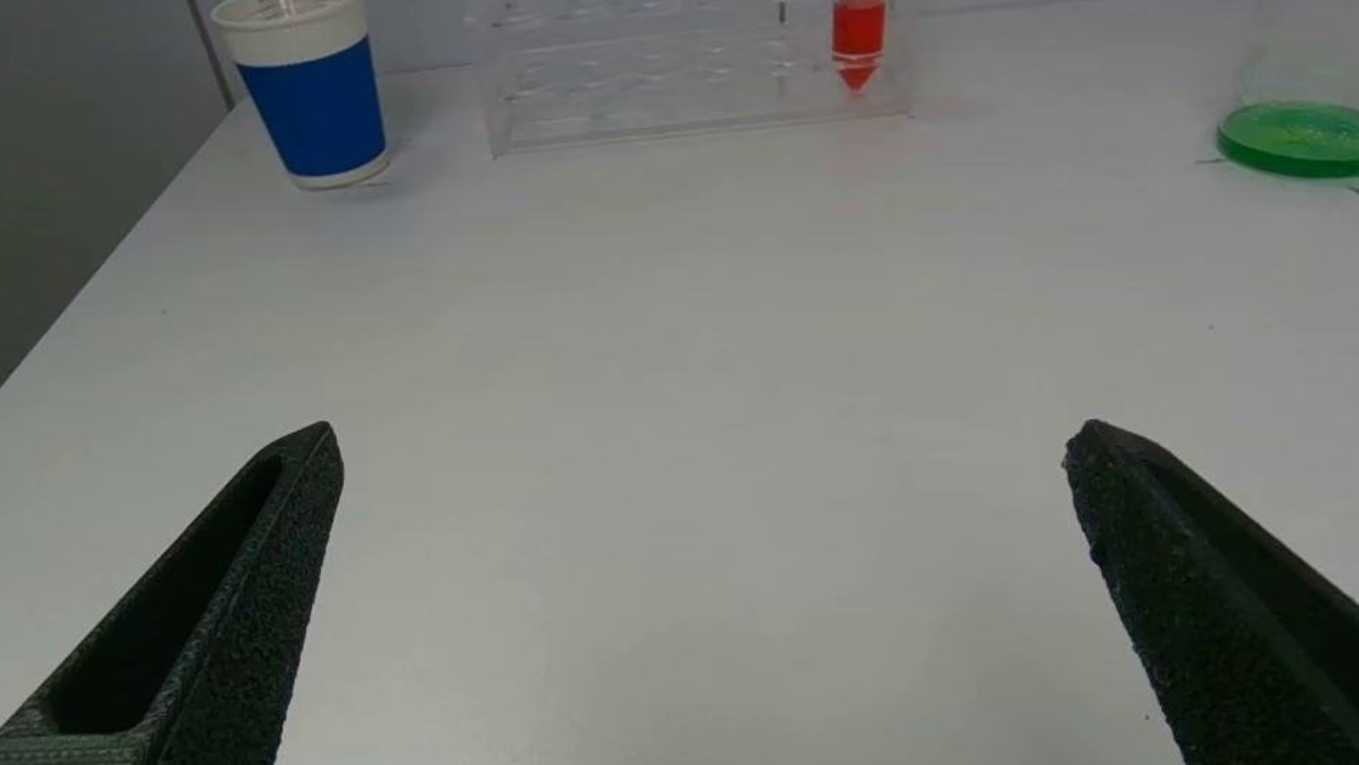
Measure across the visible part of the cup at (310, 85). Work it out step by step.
True size: about 6.5 cm
Opposite edges: (252, 97), (374, 74)
Apparent size = sqrt((374 - 252)^2 + (97 - 74)^2) = 124 px
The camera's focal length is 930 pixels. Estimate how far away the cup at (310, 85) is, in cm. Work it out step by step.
Distance from the camera = focal length * true size / apparent size = 930 * 6.5 / 124 = 48.8 cm
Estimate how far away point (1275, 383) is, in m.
0.319
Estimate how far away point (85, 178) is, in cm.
77.6
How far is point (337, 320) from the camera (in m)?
0.420
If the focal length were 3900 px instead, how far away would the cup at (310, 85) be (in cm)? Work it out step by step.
Distance from the camera = focal length * true size / apparent size = 3900 * 6.5 / 124 = 204.4 cm
